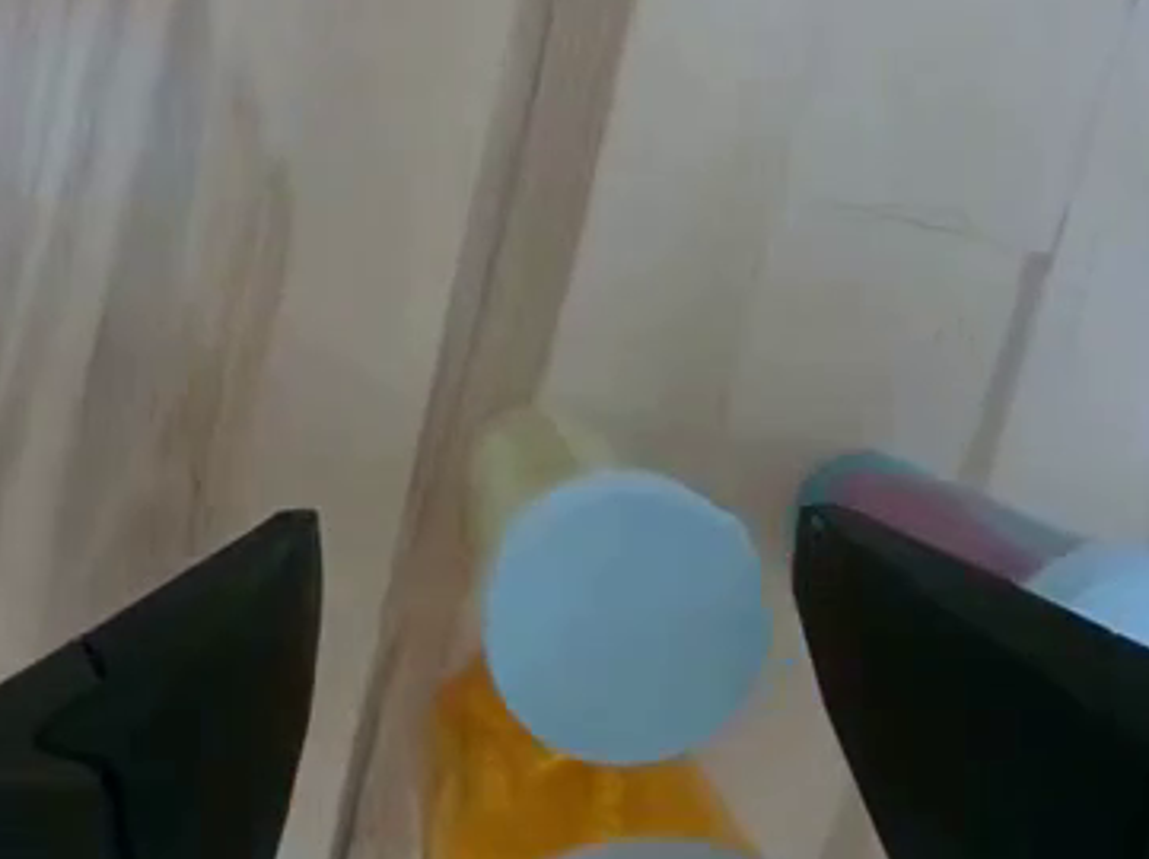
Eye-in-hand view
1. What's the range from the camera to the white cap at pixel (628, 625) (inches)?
3.6 inches.
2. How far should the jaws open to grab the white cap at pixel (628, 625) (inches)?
Probably around 1.0 inches.
